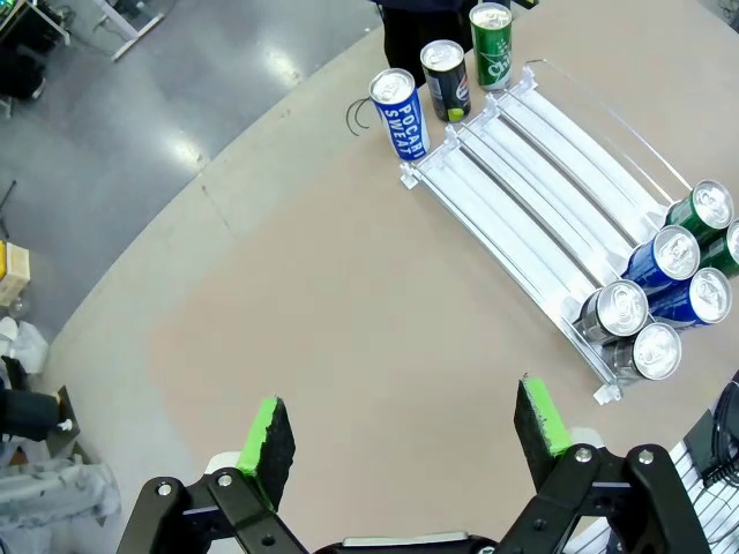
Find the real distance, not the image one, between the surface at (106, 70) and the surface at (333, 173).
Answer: Around 2901 millimetres.
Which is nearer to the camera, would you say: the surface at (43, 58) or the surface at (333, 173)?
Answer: The surface at (333, 173) is closest.
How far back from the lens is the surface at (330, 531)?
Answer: I'd estimate 469 millimetres.
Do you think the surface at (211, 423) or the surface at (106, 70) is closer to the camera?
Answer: Closer: the surface at (211, 423)
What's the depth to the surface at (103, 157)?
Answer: 2069 millimetres from the camera.
